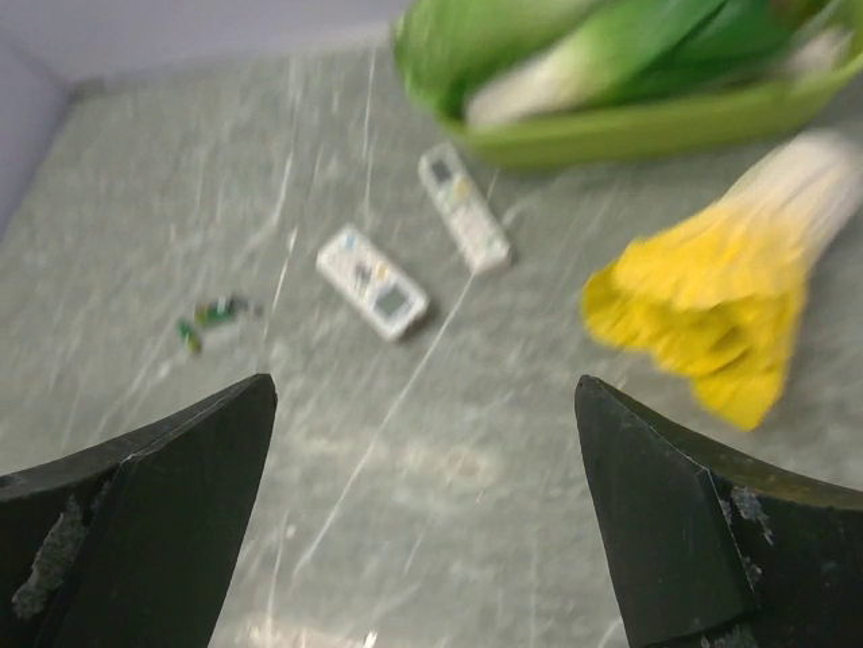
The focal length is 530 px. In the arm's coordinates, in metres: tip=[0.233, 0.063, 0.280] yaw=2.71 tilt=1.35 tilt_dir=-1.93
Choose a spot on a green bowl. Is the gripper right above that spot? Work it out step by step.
Green bowl: at (769, 108)
Spot straight below the gripper: (556, 510)
Gap right in the image ~ 0.191 m
Gap up in the image ~ 0.269 m
Image right, in the arm's axes = (cos(yaw), sin(yaw)) = (cos(2.71), sin(2.71)) = (-0.908, 0.418)
Image up, in the arm's axes = (-sin(yaw), cos(yaw)) = (-0.418, -0.908)
Move = gap right * image right + gap up * image up = 0.191 * (-0.908, 0.418) + 0.269 * (-0.418, -0.908) = (-0.286, -0.164) m
New position = tip + move = (0.233, 0.063) + (-0.286, -0.164) = (-0.053, -0.101) m
Distance to move = sqrt((-0.286)**2 + (-0.164)**2) = 0.330 m
Lined up (within 0.02 m)? 0.330 >= 0.02, so no
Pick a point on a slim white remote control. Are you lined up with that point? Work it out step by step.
Slim white remote control: at (384, 296)
Spot straight below the gripper: (556, 510)
Gap right in the image ~ -0.131 m
Gap up in the image ~ 0.183 m
Image right, in the arm's axes = (cos(yaw), sin(yaw)) = (cos(2.71), sin(2.71)) = (-0.908, 0.418)
Image up, in the arm's axes = (-sin(yaw), cos(yaw)) = (-0.418, -0.908)
Move = gap right * image right + gap up * image up = -0.131 * (-0.908, 0.418) + 0.183 * (-0.418, -0.908) = (0.042, -0.221) m
New position = tip + move = (0.233, 0.063) + (0.042, -0.221) = (0.275, -0.158) m
Distance to move = sqrt(0.042**2 + (-0.221)**2) = 0.225 m
Lined up (within 0.02 m)? 0.225 >= 0.02, so no
